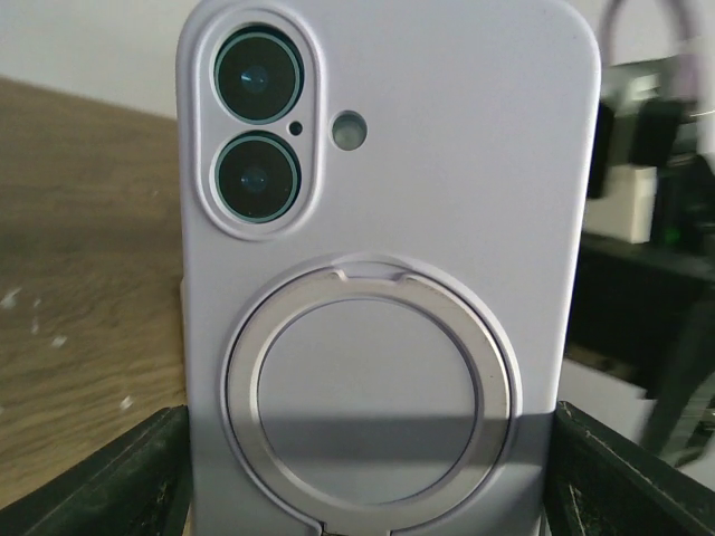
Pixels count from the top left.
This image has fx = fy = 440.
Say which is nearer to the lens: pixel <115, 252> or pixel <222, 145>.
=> pixel <222, 145>
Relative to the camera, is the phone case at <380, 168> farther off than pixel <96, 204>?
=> no
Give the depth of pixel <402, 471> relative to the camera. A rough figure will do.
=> 8 centimetres
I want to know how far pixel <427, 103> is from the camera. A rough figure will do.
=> 8 centimetres
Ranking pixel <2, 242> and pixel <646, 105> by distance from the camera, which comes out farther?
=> pixel <2, 242>
